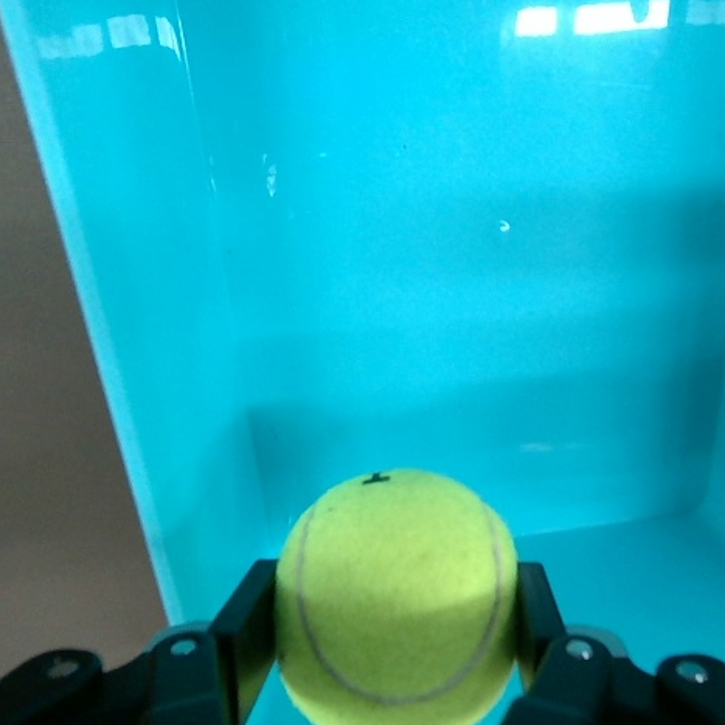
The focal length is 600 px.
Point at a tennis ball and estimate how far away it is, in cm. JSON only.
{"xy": [396, 604], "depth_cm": 12.6}
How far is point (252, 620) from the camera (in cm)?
13.0
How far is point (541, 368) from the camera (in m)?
0.27
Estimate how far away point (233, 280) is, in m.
0.23
